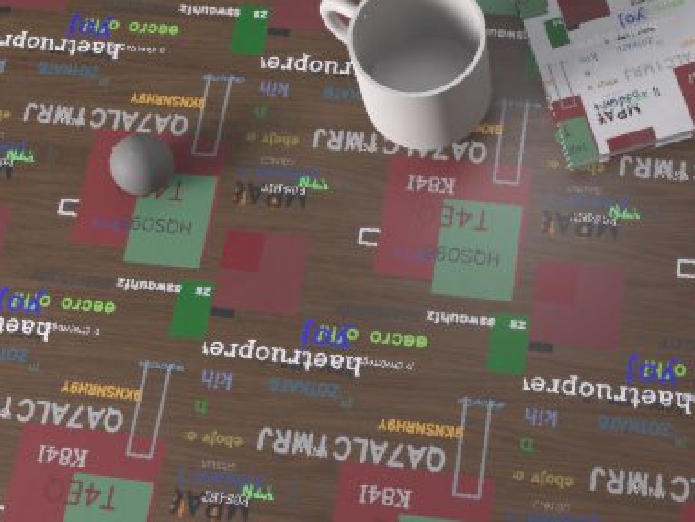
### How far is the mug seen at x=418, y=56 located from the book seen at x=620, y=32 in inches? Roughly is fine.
6

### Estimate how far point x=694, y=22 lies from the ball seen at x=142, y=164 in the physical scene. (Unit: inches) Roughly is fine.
15

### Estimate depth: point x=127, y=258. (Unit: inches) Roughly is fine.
35

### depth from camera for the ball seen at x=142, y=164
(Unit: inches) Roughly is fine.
34

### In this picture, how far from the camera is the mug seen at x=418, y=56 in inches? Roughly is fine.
36

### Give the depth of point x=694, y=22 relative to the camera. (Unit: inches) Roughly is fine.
35

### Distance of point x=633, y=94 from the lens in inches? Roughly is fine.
34

